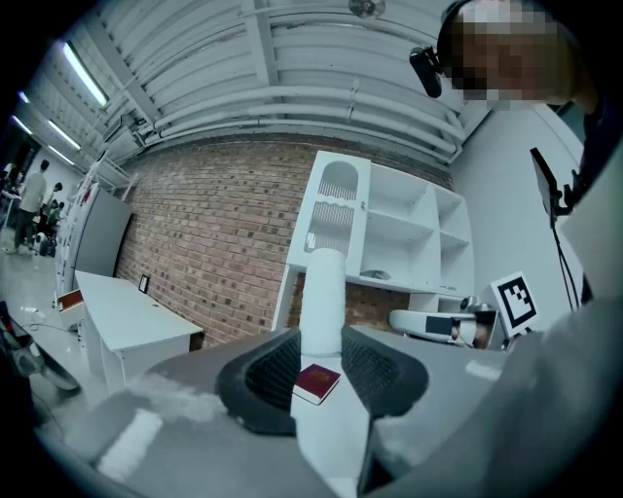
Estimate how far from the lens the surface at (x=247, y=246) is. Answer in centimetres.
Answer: Looks like 88.6 centimetres.
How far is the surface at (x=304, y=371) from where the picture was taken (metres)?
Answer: About 0.537 metres from the camera.
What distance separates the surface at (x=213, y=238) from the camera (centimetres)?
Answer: 89.7 centimetres, roughly.
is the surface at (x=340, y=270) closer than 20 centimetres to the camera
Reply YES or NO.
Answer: YES
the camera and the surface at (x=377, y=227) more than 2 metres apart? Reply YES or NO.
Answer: NO
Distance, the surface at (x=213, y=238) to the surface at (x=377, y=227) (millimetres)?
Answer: My estimate is 1045 millimetres.
